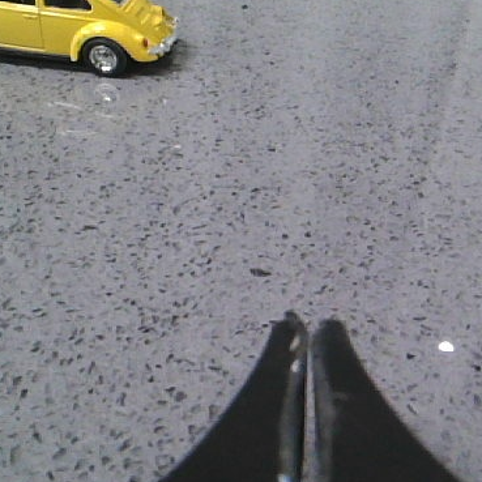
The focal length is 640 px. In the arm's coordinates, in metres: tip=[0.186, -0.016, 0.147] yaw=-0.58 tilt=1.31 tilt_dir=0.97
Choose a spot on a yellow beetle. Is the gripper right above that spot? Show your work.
Yellow beetle: pixel (41, 9)
Where the gripper would land: (306, 422)
Offset right in the image ≈ -0.106 m
Offset up in the image ≈ 0.183 m
Image right, in the arm's axes = (cos(yaw), sin(yaw)) = (cos(-0.58), sin(-0.58)) = (0.836, -0.548)
Image up, in the arm's axes = (-sin(yaw), cos(yaw)) = (0.548, 0.836)
Move = offset right * image right + offset up * image up = -0.106 * (0.836, -0.548) + 0.183 * (0.548, 0.836) = (0.012, 0.211) m
New position = tip + move = (0.186, -0.016) + (0.012, 0.211) = (0.198, 0.195) m
Length of the move = sqrt(0.012^2 + 0.211^2) = 0.211 m
Lined up (within 0.02 m)? 0.211 >= 0.02, so no
